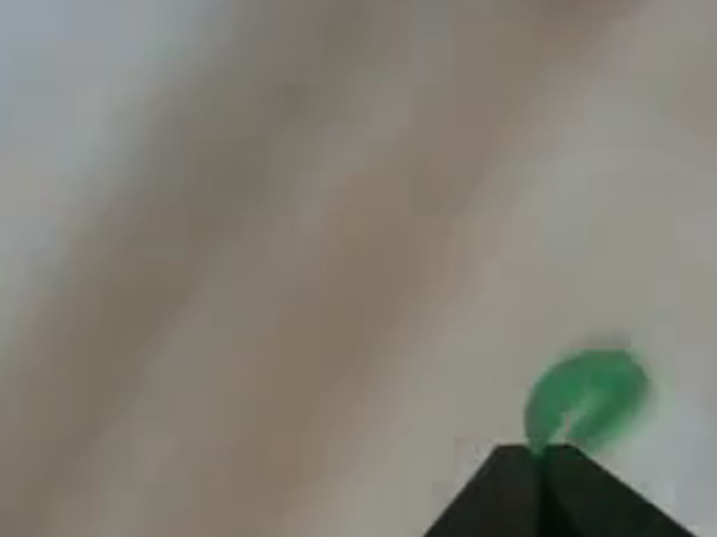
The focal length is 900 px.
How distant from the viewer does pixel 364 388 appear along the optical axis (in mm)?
206

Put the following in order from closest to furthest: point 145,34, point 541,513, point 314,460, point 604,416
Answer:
point 541,513 < point 145,34 < point 314,460 < point 604,416

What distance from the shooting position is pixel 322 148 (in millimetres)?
196

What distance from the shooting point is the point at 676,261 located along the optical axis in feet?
0.744

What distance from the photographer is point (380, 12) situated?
0.642 ft

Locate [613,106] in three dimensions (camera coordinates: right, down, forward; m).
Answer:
(0.062, -0.039, 0.215)

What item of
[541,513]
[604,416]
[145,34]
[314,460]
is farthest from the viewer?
[604,416]

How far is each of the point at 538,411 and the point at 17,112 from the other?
13.3 cm

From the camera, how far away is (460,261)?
0.685 ft

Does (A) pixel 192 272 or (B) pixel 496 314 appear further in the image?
(B) pixel 496 314

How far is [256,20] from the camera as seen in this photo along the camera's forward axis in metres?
0.189

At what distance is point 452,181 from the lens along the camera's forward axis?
8.09 inches

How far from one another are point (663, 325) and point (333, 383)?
0.090 m

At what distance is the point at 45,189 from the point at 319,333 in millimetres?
62

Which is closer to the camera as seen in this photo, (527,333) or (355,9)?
(355,9)

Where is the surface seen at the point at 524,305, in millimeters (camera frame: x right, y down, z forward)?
(41, 9, 215)

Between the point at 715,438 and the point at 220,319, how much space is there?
141 millimetres

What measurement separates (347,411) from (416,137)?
0.064 m

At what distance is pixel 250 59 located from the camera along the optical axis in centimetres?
18.9

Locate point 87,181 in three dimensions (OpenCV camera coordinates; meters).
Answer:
(-0.052, -0.017, 0.183)

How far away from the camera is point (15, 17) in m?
0.176

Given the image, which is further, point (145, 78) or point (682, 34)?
point (682, 34)

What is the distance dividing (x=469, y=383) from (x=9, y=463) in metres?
0.101
